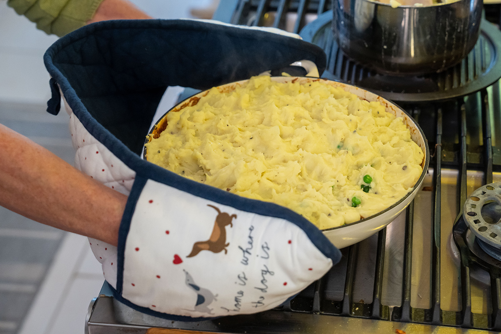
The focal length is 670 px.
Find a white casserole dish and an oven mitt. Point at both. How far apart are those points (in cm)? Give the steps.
White casserole dish: at (366, 222), depth ≈ 66.7 cm
Oven mitt: at (164, 205), depth ≈ 61.7 cm
Gap across the image ≈ 19.6 cm
Depth gap = 66.7 - 61.7 = 5.0 cm
Distance = √(gap across the image² + depth gap²) = √(19.6² + 5.0²) = 20.2 cm
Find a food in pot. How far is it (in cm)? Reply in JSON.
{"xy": [294, 148], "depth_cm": 78.5}
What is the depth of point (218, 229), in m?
0.603
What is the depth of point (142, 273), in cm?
62.9
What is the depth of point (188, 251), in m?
0.606
